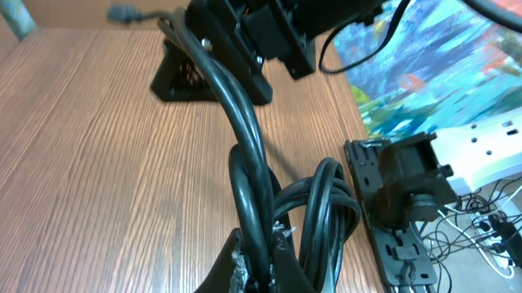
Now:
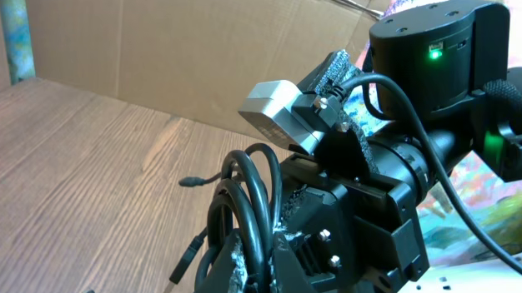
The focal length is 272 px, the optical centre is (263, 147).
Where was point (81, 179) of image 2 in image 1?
[108, 114]
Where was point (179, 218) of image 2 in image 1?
[208, 130]
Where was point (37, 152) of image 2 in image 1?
[63, 98]
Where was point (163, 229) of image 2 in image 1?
[195, 143]
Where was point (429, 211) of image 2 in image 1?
[499, 70]
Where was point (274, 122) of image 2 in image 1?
moved
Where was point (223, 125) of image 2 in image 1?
hidden
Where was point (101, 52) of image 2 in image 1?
out of view
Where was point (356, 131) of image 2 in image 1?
moved
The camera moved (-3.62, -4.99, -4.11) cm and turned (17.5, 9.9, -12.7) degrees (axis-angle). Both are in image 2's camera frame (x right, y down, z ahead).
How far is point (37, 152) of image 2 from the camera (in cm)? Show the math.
Match in image 1: (63, 98)
Lens distortion: small
Without the rotation = (63, 98) rotated by (-17.5, -9.9, 12.7) degrees = (-2, 127)
Shift in x = -2 − 37 = -39 px
Pixels from centre = -2 − 263 = -265 px
Depth = (focal length × move right − pixels from centre × move ahead) / shift = (272 × (-3.62) − (-265) × (-4.11)) / (-39) = (-984.64 − 1089.15) / (-39) = -2073.79 / (-39) = 53.2 cm
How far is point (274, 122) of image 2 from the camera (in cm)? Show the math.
Match in image 1: it moved, so can't triangulate
Estimated depth ≈ 13.8 cm
